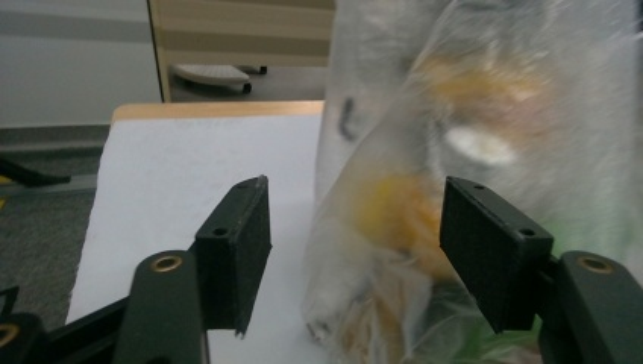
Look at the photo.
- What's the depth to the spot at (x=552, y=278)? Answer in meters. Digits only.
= 0.068
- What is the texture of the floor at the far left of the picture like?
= Speckled, like carpet
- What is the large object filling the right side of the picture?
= It is a translucent plastic bag with things inside it.
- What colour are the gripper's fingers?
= Black
